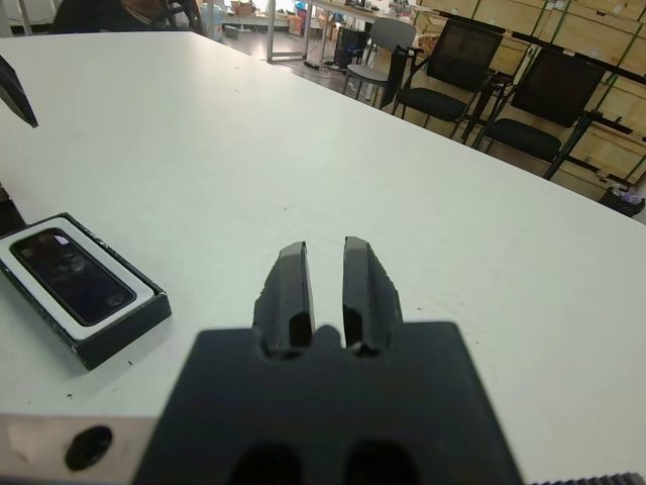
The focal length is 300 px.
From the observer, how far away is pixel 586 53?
1528 millimetres

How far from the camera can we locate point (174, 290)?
7.99 inches

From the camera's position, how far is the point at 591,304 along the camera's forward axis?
0.911 feet

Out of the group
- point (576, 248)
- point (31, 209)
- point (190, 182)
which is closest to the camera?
point (31, 209)

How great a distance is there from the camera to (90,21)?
138.2 centimetres

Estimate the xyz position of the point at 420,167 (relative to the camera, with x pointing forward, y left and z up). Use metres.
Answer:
(0.429, -0.124, 0.131)

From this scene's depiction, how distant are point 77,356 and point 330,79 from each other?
3.126 m

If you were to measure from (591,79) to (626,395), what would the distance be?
198.7cm

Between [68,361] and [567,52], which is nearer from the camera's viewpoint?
[68,361]

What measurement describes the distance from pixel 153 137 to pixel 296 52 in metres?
3.424

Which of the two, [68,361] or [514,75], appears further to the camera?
[514,75]

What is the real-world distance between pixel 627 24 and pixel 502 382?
219.3cm

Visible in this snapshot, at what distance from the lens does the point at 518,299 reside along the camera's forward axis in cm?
26.3

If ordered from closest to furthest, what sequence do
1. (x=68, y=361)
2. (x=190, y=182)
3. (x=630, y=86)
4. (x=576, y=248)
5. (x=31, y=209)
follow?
(x=68, y=361) < (x=31, y=209) < (x=190, y=182) < (x=576, y=248) < (x=630, y=86)

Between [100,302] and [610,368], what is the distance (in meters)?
0.352

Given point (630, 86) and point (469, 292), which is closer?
point (469, 292)

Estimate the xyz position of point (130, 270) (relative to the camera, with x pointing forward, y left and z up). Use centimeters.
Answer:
(18.2, 12.3, -0.7)

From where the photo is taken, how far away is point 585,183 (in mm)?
1763

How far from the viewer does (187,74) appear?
0.525 meters

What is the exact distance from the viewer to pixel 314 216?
29.4 centimetres

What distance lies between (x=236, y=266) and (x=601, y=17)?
2250 millimetres

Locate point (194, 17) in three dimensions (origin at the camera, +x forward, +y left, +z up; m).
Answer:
(2.108, 0.995, 1.725)

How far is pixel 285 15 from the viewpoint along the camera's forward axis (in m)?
3.434
